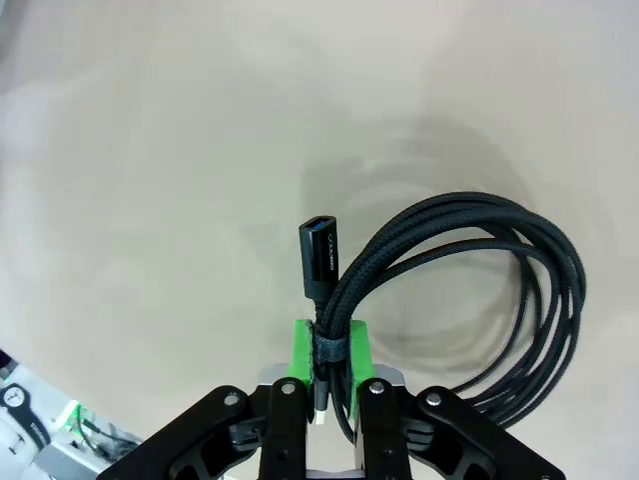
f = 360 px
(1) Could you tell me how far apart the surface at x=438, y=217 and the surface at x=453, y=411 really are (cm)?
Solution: 6.5 cm
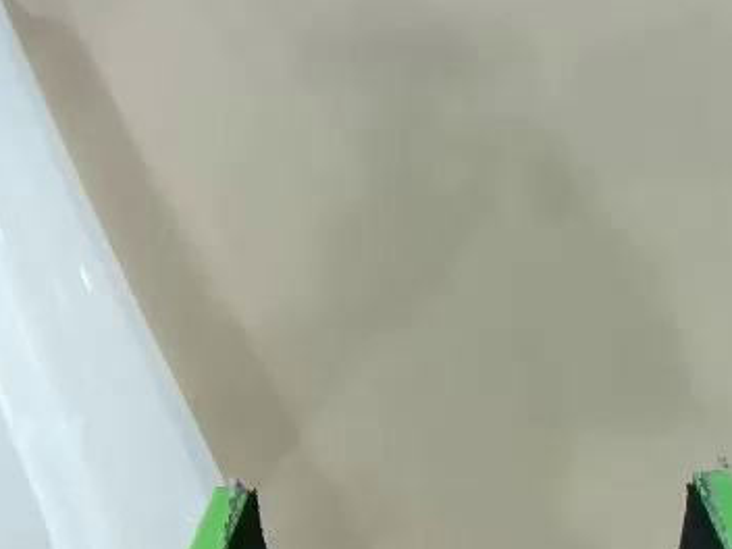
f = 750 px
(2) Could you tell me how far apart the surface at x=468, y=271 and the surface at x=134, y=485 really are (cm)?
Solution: 12.6 cm
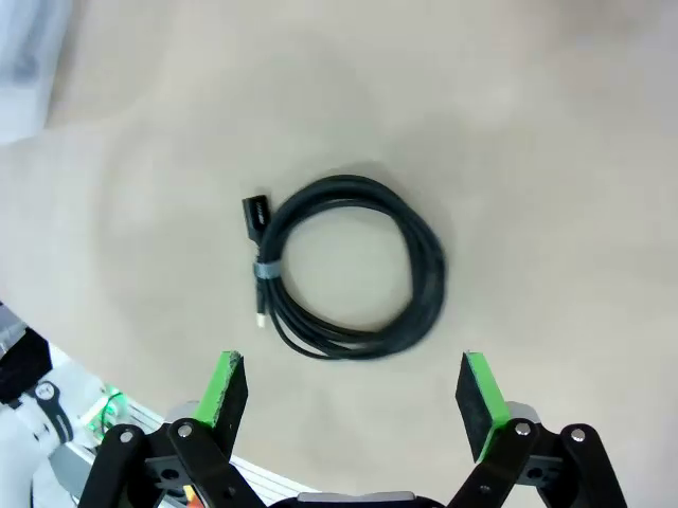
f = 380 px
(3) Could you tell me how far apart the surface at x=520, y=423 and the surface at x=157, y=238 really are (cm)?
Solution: 30.7 cm
